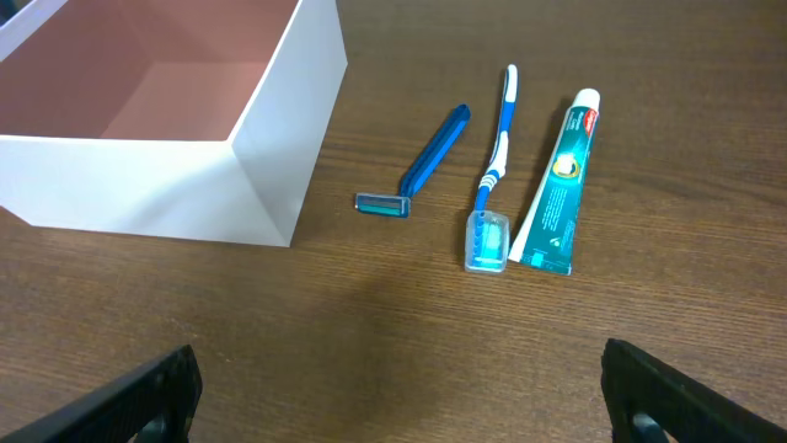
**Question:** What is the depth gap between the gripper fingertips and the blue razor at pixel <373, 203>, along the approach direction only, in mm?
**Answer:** approximately 170 mm

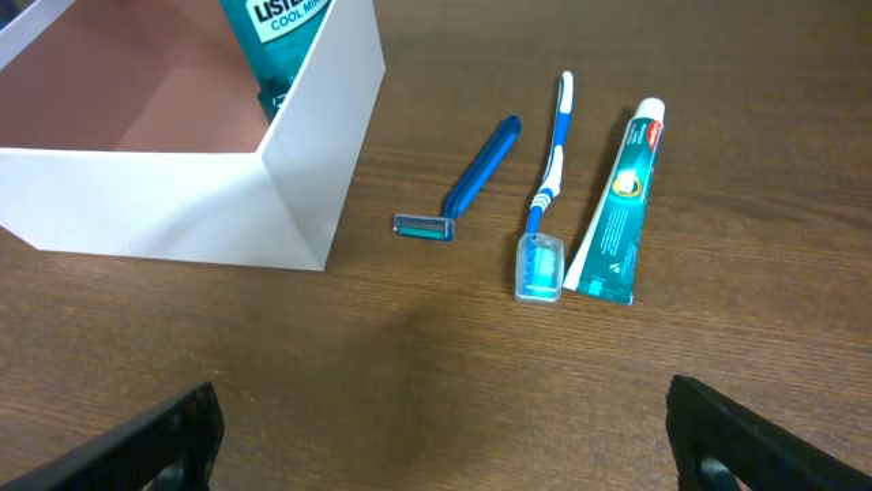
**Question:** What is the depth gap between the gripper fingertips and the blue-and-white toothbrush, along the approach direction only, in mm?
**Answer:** approximately 137 mm

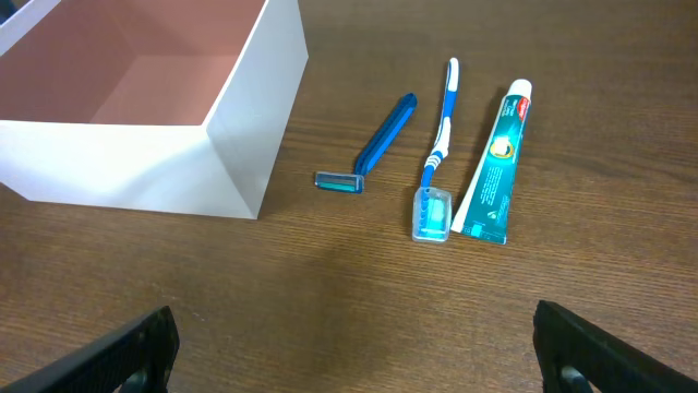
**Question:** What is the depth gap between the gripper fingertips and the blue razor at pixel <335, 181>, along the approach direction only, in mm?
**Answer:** approximately 170 mm

